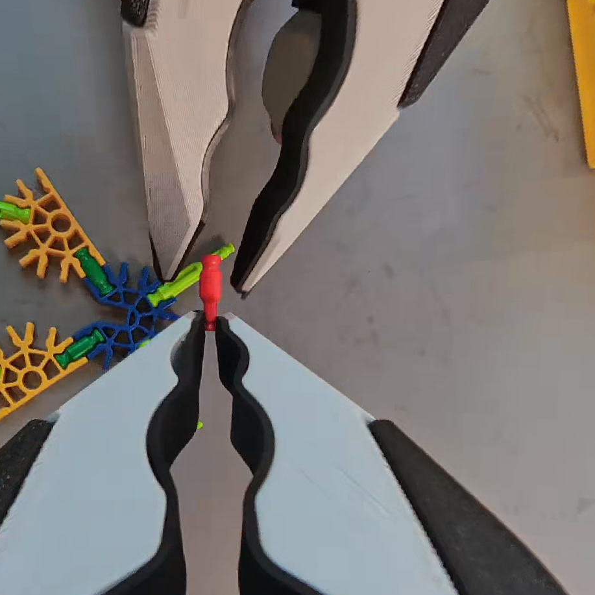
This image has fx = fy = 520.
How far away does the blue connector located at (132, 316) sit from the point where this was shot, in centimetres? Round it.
18
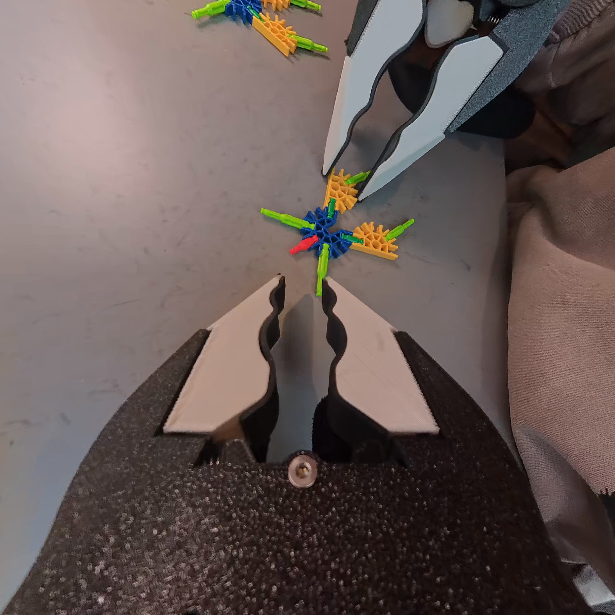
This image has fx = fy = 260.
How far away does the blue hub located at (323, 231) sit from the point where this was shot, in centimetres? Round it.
18
